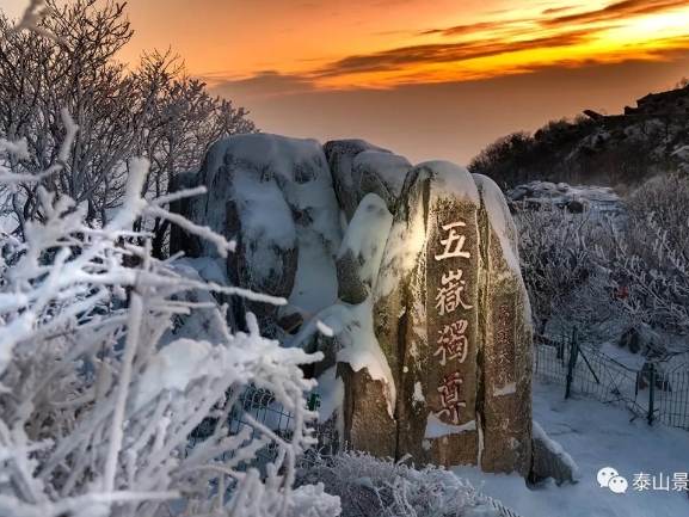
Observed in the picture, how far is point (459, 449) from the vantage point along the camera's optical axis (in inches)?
292

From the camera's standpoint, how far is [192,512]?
1.82 m

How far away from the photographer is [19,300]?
123 centimetres

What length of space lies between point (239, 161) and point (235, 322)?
2.44m

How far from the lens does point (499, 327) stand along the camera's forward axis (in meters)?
7.43

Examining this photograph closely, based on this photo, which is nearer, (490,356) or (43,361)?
(43,361)

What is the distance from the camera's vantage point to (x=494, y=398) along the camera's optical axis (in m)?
7.48

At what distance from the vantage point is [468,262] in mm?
7189

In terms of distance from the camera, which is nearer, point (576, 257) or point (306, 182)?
point (306, 182)

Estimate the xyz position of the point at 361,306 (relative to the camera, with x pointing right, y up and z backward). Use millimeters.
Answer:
(195, -555, -7773)

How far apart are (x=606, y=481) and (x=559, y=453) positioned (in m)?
0.74

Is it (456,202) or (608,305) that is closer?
(456,202)

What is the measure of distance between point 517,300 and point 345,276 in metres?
2.01

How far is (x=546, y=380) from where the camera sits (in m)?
12.7

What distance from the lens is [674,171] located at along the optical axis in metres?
35.7

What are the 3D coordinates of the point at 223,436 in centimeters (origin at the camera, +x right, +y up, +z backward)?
(-34, -51, -190)

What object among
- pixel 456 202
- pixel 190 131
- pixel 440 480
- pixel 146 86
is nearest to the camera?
pixel 440 480

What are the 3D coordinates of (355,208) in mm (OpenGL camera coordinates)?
(152, 706, -9406)

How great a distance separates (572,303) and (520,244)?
79.0 inches

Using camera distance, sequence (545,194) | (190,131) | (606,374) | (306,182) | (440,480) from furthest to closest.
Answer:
(545,194)
(190,131)
(606,374)
(306,182)
(440,480)

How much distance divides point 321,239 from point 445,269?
278 centimetres

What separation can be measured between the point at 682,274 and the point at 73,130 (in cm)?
1318

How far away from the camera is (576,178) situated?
43.0 meters
